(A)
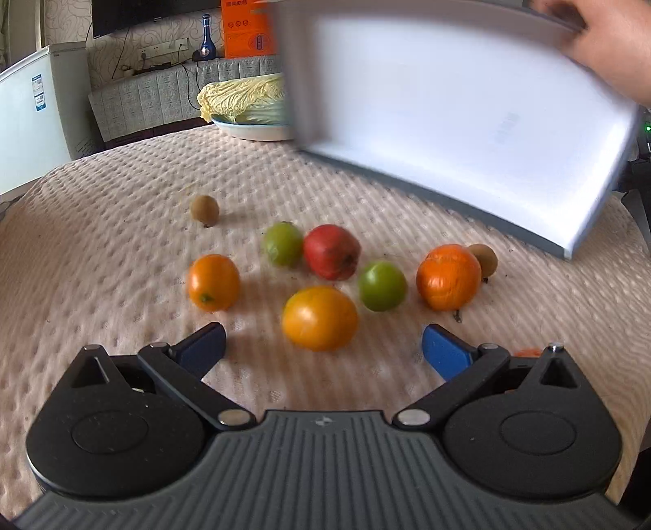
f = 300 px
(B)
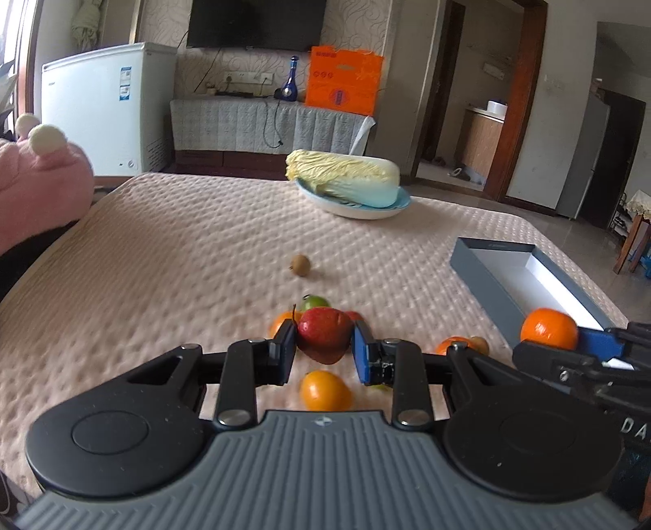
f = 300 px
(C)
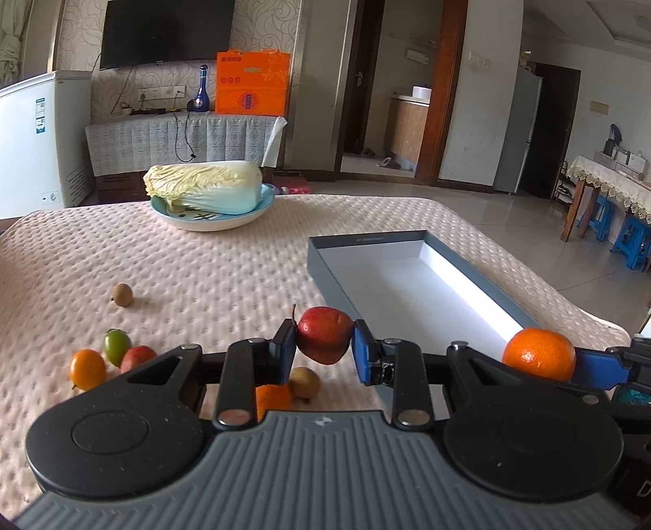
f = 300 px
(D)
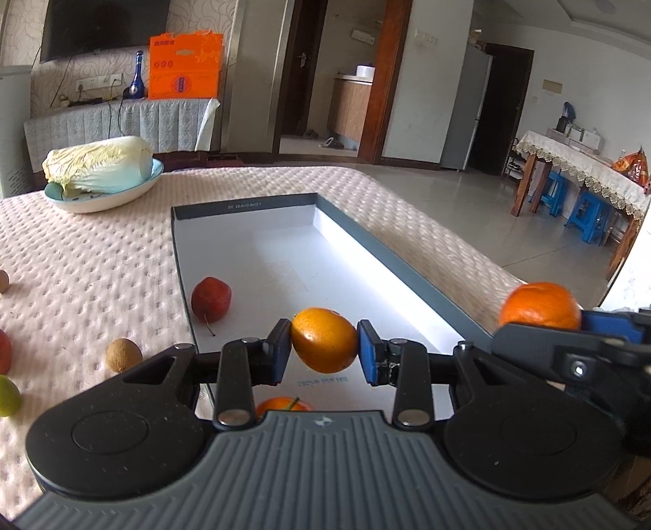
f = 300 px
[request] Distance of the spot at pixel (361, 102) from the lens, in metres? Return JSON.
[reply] {"estimate_m": 2.851}
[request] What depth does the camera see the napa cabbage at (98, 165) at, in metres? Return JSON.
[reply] {"estimate_m": 0.323}
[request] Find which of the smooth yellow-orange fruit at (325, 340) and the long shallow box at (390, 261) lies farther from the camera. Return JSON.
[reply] {"estimate": "long shallow box"}
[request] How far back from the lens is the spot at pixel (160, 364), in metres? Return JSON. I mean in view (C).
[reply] {"estimate_m": 0.082}
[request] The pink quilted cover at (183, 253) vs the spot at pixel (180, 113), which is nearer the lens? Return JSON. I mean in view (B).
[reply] {"estimate": "pink quilted cover at (183, 253)"}
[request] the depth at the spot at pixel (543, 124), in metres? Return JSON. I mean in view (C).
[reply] {"estimate_m": 3.071}
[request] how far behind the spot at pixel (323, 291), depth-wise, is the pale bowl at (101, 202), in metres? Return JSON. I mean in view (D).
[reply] {"estimate_m": 0.043}
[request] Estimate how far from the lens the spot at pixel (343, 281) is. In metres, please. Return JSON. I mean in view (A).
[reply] {"estimate_m": 0.187}
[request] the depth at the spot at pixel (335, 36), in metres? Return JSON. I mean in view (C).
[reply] {"estimate_m": 1.747}
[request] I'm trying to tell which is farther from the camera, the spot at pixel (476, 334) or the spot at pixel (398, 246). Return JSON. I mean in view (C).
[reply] {"estimate": "spot at pixel (398, 246)"}
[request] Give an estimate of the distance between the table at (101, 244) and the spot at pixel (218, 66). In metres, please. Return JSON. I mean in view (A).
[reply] {"estimate_m": 1.534}
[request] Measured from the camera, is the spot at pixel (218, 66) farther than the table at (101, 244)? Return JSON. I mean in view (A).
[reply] {"estimate": true}
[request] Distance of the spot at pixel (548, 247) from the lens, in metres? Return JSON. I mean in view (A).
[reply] {"estimate_m": 0.207}
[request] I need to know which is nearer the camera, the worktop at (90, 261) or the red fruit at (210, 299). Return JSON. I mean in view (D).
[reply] {"estimate": "red fruit"}
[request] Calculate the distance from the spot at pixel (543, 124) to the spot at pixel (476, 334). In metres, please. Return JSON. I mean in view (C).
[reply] {"estimate_m": 4.401}
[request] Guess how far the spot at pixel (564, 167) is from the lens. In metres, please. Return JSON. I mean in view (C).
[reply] {"estimate_m": 3.040}
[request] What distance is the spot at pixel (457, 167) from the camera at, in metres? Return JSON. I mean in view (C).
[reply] {"estimate_m": 2.644}
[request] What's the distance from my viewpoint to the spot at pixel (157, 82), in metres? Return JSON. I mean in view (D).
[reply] {"estimate_m": 1.264}
